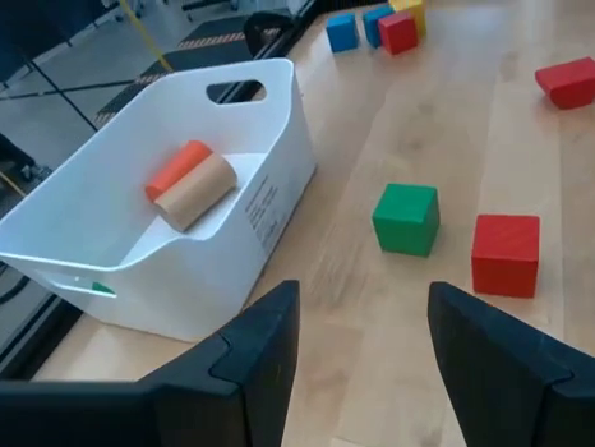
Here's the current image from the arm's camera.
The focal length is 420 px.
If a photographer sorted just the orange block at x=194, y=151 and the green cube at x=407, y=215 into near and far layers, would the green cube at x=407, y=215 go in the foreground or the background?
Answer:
the foreground
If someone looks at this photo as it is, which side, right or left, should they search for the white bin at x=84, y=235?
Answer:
left
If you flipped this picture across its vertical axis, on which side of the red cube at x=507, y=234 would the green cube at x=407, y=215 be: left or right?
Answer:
right
